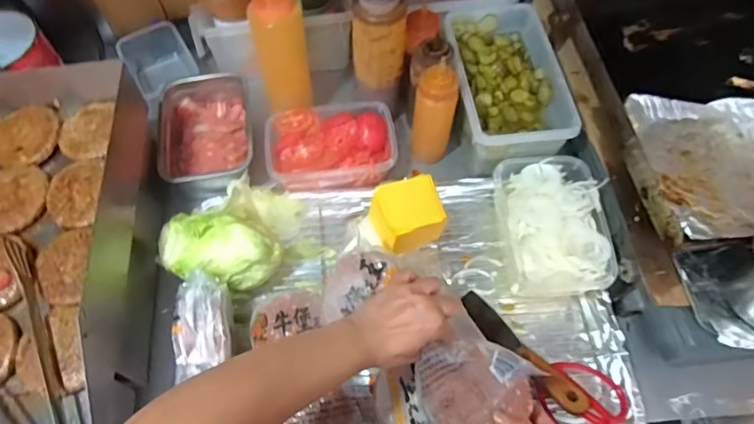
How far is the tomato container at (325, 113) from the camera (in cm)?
82.0
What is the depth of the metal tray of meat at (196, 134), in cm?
84.4
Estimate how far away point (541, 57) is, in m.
0.765
